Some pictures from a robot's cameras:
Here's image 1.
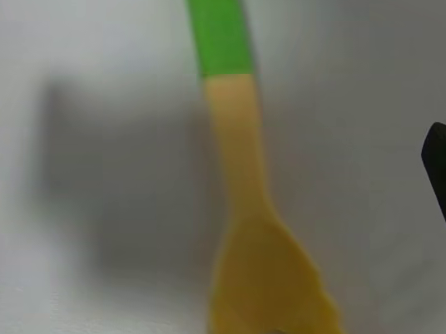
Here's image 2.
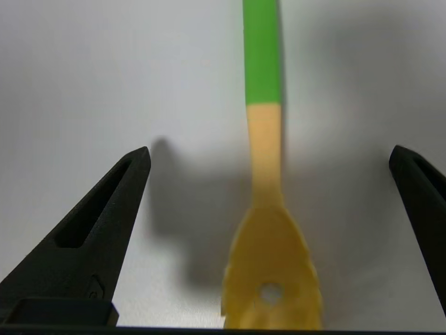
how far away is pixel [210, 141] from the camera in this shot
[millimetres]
About 138 millimeters.
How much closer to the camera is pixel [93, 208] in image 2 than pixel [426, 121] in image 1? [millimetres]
82 millimeters.
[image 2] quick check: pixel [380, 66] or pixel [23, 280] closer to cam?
Pixel [23, 280].
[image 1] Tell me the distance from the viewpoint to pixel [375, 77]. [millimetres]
About 176 millimeters.
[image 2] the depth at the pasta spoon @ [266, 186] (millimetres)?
About 125 millimeters.
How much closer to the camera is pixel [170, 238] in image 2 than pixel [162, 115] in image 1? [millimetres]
32 millimeters.
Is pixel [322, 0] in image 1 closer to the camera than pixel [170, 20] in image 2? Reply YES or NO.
NO.
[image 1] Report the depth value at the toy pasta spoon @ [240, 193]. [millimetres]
About 159 millimeters.
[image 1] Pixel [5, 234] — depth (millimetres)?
About 152 millimeters.
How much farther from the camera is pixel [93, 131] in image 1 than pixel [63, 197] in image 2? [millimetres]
23 millimeters.
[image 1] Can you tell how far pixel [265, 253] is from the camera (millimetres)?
About 156 millimeters.
